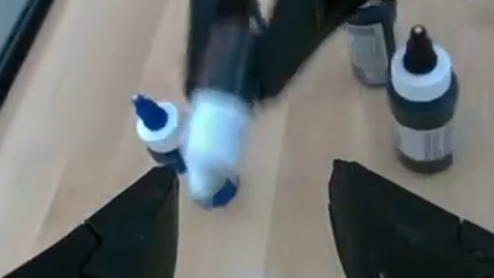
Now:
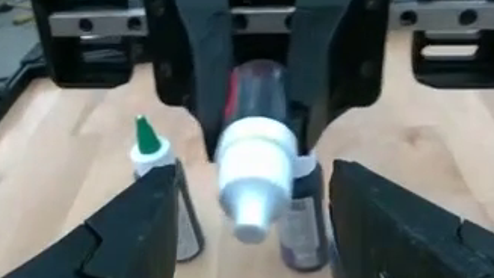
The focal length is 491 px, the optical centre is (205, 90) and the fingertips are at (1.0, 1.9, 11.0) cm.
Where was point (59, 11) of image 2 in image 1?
out of view
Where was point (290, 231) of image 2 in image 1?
[359, 56]
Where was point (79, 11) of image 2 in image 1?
out of view
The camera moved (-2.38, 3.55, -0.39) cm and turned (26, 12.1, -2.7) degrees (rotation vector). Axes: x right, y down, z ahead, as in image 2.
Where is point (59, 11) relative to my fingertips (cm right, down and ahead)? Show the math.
Match in image 1: out of view, so can't triangulate
Depth by eye ≈ 19.8 cm
Right of the camera = (x − centre x) × depth ÷ focal length = (59 − 205) × 19.8 ÷ 491 = -5.9 cm
Down from the camera = (y − centre y) × depth ÷ focal length = (11 − 90) × 19.8 ÷ 491 = -3.2 cm
From the fingertips = (right, down, depth) − fingertips = (-5.9, -3.2, 19.8) − (1.0, 1.9, 11.0) = (-6.9, -5.1, 8.8) cm
If I closed now, would that point be between the fingertips? no
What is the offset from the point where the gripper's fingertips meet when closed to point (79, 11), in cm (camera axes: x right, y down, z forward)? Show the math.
Match in image 1: out of view, so can't triangulate
Depth by eye ≈ 19.8 cm
Right of the camera = (x − centre x) × depth ÷ focal length = (79 − 205) × 19.8 ÷ 491 = -5.1 cm
Down from the camera = (y − centre y) × depth ÷ focal length = (11 − 90) × 19.8 ÷ 491 = -3.2 cm
From the fingertips = (right, down, depth) − fingertips = (-5.1, -3.2, 19.8) − (1.0, 1.9, 11.0) = (-6.1, -5.1, 8.8) cm
If I closed now, would that point be between the fingertips? no
